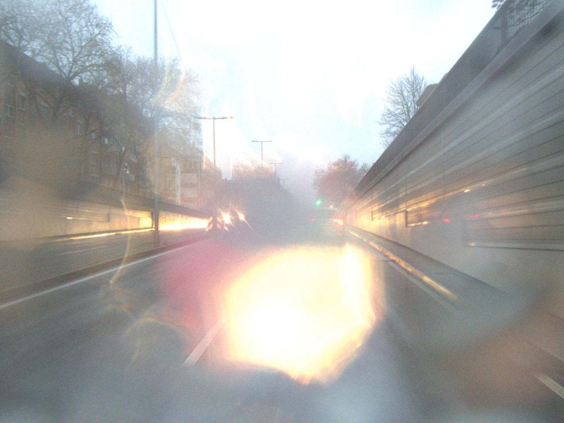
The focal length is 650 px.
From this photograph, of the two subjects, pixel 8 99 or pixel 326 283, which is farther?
pixel 8 99

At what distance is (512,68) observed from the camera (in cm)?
962

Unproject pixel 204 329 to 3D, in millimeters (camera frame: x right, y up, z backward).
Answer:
(-939, -1368, -8079)

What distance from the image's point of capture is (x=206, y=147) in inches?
1522

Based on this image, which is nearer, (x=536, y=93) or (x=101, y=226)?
(x=536, y=93)

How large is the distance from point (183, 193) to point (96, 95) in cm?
2021

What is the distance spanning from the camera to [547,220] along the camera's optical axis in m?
8.25

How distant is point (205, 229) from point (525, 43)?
29459mm

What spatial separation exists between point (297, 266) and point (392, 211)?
4245mm

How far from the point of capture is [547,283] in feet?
26.9

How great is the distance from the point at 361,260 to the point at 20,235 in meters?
16.8

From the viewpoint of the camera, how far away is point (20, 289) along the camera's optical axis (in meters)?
10.8

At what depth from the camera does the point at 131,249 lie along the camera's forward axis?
64.3 feet

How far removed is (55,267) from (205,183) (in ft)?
97.9

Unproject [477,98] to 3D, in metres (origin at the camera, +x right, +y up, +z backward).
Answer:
(3.54, 1.94, -11.61)

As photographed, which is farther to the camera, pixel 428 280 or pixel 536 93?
pixel 428 280

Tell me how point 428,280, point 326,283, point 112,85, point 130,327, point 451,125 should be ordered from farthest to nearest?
point 112,85 → point 326,283 → point 451,125 → point 428,280 → point 130,327

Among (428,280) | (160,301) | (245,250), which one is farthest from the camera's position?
(245,250)

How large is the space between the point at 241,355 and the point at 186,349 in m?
0.66

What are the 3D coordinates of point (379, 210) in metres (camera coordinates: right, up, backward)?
(4.49, 0.02, -30.08)

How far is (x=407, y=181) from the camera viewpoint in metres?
20.8

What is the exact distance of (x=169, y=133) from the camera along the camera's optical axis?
233 ft

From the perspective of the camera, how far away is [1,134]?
5962 centimetres
